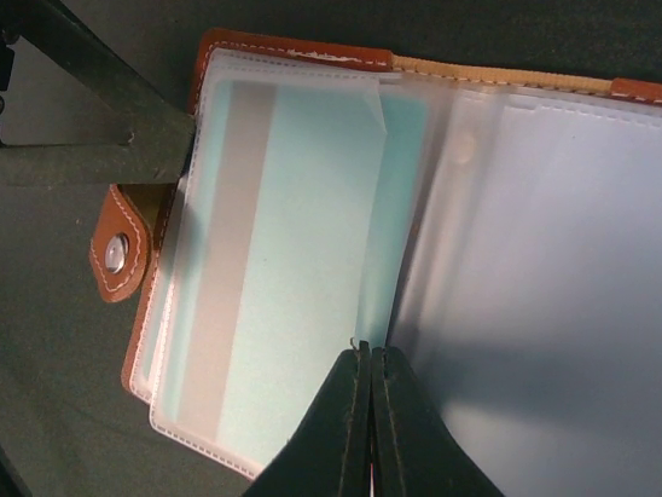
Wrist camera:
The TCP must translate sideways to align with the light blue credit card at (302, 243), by 0.6 inches to the left.
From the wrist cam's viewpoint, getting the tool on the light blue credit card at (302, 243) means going up.
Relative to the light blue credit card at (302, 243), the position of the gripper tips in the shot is lower.
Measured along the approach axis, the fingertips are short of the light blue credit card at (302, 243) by 0.7 inches.
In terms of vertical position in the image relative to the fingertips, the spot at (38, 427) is further down.
